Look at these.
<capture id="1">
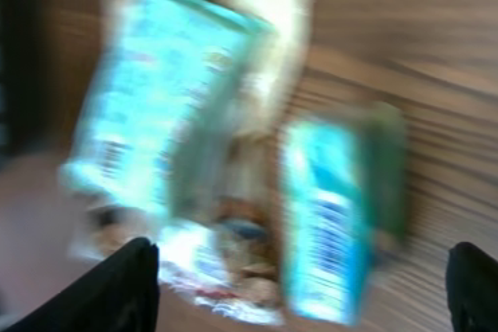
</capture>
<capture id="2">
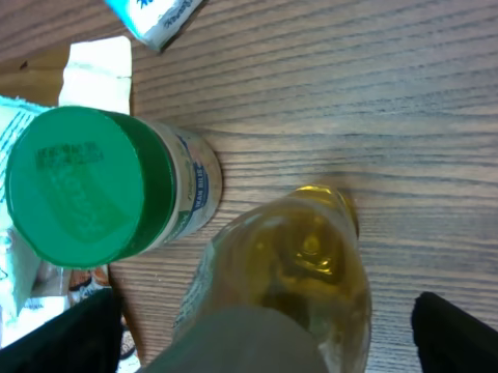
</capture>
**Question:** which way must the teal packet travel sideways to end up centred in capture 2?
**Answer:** Right.

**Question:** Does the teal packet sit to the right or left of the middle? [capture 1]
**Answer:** Right.

